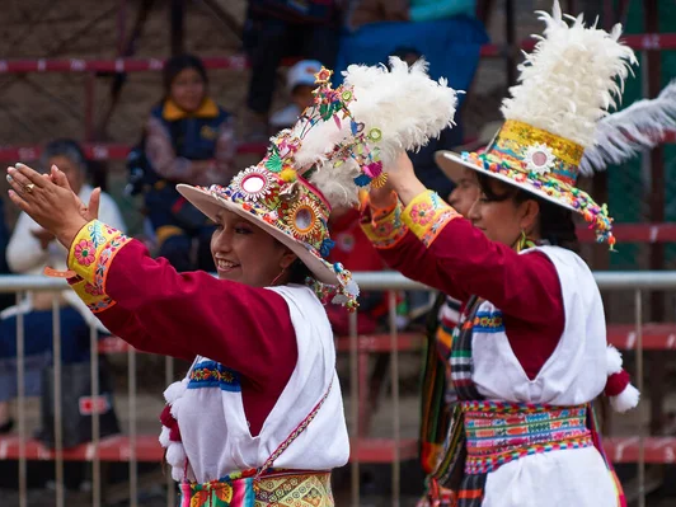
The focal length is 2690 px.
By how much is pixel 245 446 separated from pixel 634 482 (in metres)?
7.02

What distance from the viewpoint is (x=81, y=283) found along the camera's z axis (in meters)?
6.23

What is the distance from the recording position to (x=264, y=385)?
6215 millimetres

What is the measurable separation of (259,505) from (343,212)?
6.17 meters

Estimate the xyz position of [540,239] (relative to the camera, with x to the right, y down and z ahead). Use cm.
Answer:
(62, -4, 824)

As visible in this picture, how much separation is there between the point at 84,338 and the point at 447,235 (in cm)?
535

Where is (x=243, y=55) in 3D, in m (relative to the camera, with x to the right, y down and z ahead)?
(-0.56, -1.18, 15.98)

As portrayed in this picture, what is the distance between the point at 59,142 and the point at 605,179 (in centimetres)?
275

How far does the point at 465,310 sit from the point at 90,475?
17.3ft

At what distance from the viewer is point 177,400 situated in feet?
21.2

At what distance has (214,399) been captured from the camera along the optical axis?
6301 mm

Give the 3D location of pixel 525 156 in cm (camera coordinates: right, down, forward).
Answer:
(56, -29, 805)

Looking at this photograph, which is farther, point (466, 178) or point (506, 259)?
point (466, 178)

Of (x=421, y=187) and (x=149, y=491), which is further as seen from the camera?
(x=149, y=491)

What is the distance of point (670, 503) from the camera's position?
41.3 feet

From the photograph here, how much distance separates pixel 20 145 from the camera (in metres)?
19.4

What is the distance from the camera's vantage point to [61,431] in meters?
11.4

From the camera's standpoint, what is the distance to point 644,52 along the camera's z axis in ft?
45.7

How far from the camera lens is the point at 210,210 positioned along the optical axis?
6.86 m

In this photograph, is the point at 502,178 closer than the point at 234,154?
Yes

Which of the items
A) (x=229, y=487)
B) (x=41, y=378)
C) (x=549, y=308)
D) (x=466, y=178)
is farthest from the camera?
(x=41, y=378)

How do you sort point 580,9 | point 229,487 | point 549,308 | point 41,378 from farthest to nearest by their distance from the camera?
point 580,9, point 41,378, point 549,308, point 229,487

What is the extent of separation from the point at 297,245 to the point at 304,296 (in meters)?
0.18
